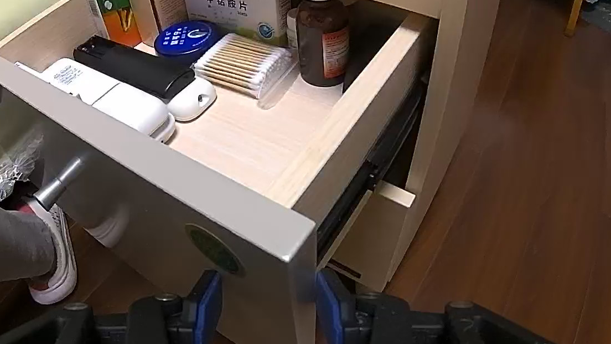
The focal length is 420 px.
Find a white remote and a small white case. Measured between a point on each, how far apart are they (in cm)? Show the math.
White remote: pixel (108, 94), depth ≈ 31.0 cm
Small white case: pixel (193, 99), depth ≈ 32.4 cm
Gap in the image plane ≈ 6.9 cm
Depth gap = 32.4 − 31.0 = 1.4 cm
Total distance = √(gap in the image plane² + depth gap²) = √(6.9² + 1.4²) = 7.0 cm
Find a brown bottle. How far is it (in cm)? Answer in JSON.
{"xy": [324, 41], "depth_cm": 30.1}
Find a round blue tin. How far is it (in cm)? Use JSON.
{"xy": [188, 39], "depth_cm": 36.0}
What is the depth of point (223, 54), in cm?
35.1
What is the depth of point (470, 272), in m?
0.60
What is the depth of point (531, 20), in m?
1.07
